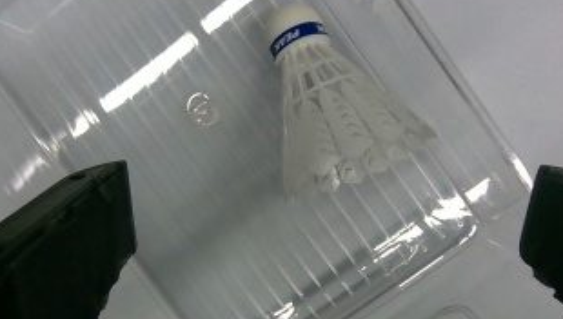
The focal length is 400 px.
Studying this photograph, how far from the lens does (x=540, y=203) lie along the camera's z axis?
3.21 inches

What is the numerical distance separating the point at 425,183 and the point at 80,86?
0.565ft

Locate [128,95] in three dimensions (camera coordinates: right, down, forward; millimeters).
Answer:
(-74, -31, 191)

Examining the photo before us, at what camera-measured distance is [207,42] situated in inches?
7.35

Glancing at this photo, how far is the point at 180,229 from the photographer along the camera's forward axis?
0.195m

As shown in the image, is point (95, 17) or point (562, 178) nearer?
point (562, 178)

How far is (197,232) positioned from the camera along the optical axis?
19.5cm

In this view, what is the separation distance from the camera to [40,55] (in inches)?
7.55

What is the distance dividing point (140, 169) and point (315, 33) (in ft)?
0.345

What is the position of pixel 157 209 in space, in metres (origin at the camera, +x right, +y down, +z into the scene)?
(-0.061, 0.025, 0.195)

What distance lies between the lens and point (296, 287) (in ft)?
0.639

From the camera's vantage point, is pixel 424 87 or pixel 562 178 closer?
pixel 562 178

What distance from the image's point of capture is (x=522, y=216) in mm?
185

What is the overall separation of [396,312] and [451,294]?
0.028 m

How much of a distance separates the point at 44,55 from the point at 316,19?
0.431 feet

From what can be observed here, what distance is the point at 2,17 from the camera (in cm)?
19.1

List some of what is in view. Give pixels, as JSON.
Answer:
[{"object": "clear ribbed plastic tray", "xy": [178, 62]}, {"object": "white feather shuttlecock", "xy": [333, 109]}]

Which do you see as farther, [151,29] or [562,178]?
[151,29]
